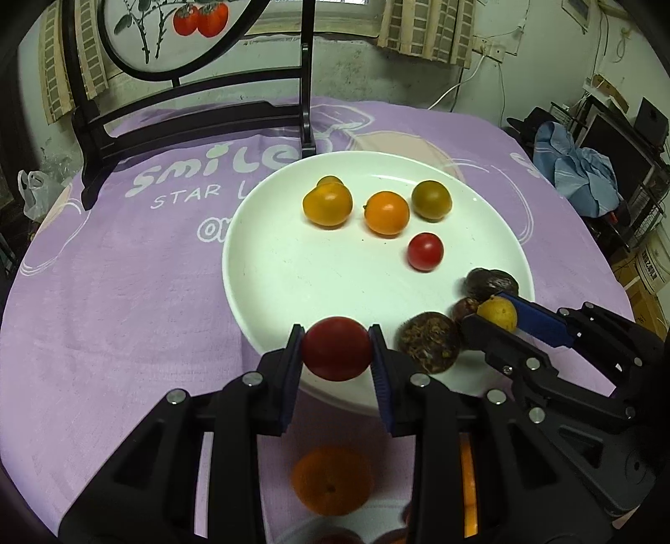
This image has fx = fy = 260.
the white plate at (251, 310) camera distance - 15.3cm.
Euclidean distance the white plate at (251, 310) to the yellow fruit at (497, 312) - 14.3cm.
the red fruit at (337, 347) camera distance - 9.9cm.
